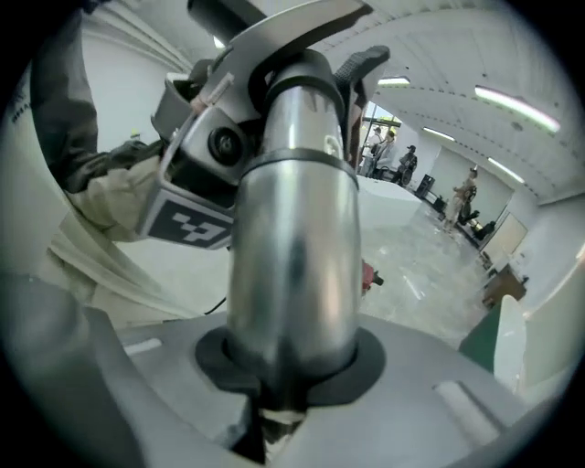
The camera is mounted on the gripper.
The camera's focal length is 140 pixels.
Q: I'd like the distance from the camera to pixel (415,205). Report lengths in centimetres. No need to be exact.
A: 187cm
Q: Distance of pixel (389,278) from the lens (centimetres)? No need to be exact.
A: 127cm
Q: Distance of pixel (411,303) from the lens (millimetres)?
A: 1054mm
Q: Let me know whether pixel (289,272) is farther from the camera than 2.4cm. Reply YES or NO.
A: YES
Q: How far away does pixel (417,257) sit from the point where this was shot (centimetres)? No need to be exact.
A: 159cm
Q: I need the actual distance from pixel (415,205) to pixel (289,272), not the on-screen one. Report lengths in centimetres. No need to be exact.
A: 282cm
